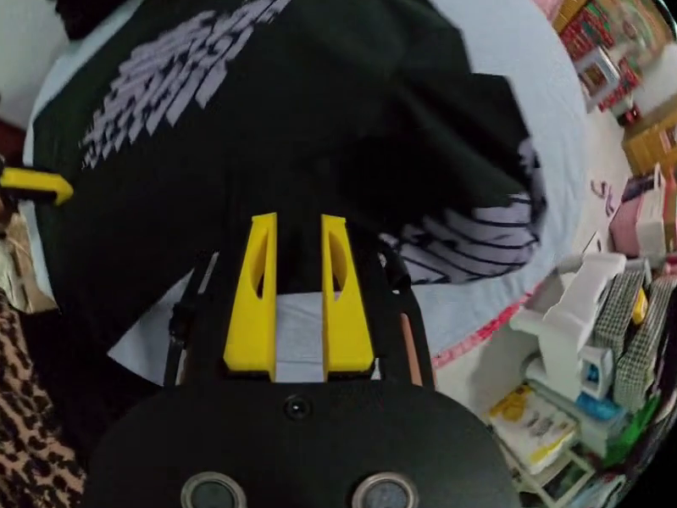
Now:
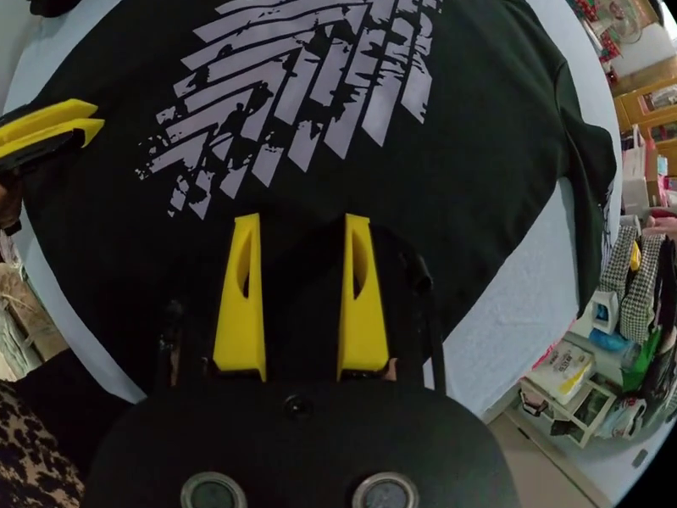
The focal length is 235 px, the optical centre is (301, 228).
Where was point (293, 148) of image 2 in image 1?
[133, 130]
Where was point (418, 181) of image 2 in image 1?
[188, 145]
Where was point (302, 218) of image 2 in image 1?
[125, 168]
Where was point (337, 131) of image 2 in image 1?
[154, 118]
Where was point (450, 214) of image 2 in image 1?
[205, 169]
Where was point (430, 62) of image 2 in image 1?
[234, 61]
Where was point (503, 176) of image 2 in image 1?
[274, 139]
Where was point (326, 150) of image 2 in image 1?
[145, 130]
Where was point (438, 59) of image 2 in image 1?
[242, 58]
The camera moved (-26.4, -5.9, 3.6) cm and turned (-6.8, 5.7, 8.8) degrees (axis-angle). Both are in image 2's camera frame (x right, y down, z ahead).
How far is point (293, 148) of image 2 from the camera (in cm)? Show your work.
Same point in image 1: (133, 130)
Lens distortion: too large to triangulate
Depth by eye ≈ 17.7 cm
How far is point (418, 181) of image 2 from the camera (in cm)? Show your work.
Same point in image 1: (188, 145)
Lens distortion: too large to triangulate
Depth by eye ≈ 17.8 cm
